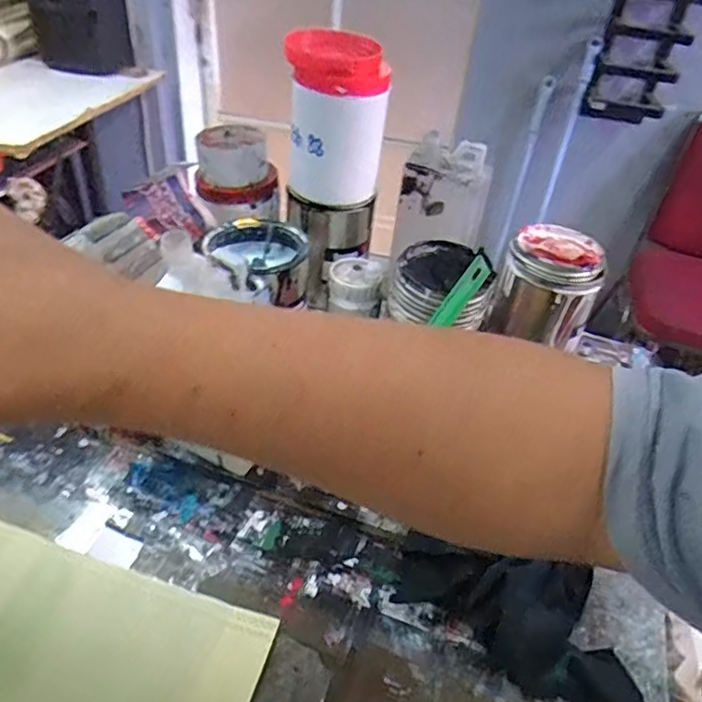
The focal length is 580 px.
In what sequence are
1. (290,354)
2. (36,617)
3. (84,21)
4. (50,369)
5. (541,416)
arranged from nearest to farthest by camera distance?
(50,369) → (290,354) → (541,416) → (36,617) → (84,21)

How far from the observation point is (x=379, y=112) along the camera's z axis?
60.3cm

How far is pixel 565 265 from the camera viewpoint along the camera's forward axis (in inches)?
24.64

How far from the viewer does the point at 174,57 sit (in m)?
1.850

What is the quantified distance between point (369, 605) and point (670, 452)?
330mm

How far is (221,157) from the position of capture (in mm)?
649

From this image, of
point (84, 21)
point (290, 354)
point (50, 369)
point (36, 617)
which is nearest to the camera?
point (50, 369)

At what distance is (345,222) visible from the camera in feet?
2.251

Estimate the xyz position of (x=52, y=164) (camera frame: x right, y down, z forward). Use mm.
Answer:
(-899, -561, 1744)

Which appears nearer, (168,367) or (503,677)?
(168,367)

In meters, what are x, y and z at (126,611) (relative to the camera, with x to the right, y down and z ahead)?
(-0.179, 0.207, 0.460)

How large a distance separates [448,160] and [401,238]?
10.7 cm

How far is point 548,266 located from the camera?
0.627 m

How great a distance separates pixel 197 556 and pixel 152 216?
1.142 feet

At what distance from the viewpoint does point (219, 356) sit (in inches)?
7.26

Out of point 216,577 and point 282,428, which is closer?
point 282,428

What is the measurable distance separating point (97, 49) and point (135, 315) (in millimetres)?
1999

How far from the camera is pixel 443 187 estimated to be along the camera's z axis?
655mm

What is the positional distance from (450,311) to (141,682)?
0.365 metres

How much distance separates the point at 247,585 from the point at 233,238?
1.145 ft

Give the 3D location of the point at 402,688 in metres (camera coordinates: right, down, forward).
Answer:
(0.040, 0.258, 0.442)

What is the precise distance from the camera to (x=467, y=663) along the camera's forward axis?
454 mm

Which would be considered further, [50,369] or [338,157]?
[338,157]
